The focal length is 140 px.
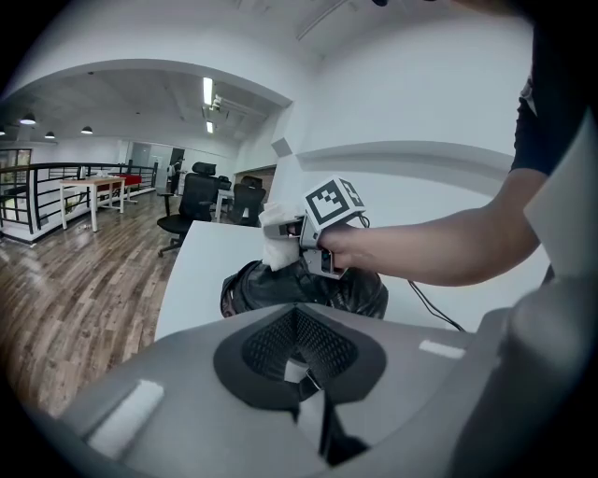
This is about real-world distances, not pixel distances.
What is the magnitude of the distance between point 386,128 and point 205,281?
114.5 centimetres

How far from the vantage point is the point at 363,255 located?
0.667 ft

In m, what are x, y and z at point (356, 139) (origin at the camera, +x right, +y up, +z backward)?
(0.436, 0.678, -0.820)

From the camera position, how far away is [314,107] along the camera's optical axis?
125.8 centimetres

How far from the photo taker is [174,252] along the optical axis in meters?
1.511

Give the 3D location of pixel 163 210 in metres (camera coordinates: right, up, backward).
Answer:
(-3.216, 0.652, -2.741)

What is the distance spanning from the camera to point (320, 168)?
4.479 ft

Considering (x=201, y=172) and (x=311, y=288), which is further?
(x=201, y=172)

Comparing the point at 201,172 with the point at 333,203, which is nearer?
the point at 333,203

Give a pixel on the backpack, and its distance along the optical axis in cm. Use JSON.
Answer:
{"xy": [270, 285], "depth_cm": 31.0}

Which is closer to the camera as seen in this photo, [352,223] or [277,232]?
[277,232]

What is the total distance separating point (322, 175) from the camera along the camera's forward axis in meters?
1.321

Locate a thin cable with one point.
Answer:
[435, 314]

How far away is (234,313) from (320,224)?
216mm

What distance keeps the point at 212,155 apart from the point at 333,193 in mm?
6380

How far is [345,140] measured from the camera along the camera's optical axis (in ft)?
2.964

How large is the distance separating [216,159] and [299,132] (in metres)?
4.993

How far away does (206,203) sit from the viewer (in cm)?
141.0

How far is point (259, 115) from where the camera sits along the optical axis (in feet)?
9.196
